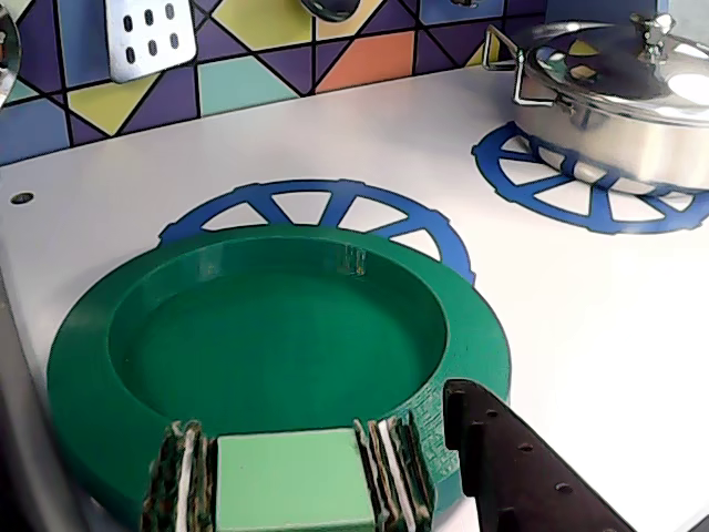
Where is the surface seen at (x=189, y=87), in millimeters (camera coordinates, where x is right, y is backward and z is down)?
(-83, -310, -76)

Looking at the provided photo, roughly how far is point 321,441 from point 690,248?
17.6 centimetres

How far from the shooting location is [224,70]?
0.314 metres

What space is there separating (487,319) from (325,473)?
85 mm

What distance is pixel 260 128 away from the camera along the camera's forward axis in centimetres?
30.6

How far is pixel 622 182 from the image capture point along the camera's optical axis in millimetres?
260

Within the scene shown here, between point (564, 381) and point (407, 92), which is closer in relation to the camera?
point (564, 381)

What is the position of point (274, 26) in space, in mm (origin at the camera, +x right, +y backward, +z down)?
(-47, -315, -104)

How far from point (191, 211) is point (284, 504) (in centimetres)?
16.8

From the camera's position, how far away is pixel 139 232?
23.4 cm

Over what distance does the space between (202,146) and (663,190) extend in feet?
0.587

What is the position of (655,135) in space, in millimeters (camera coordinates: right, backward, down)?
(94, -242, -43)

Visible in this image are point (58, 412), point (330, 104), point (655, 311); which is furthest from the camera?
point (330, 104)

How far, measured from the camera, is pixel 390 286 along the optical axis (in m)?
0.192

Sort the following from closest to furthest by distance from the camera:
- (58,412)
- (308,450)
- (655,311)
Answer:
1. (308,450)
2. (58,412)
3. (655,311)

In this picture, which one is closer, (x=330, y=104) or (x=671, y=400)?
(x=671, y=400)

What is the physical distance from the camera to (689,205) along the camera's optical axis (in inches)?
10.29

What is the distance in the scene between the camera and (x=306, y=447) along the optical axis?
0.102m

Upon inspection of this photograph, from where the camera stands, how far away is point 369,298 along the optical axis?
0.193m

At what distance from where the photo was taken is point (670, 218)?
252 mm

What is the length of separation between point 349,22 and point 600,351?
0.209 m

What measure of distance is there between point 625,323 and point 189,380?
0.119 m
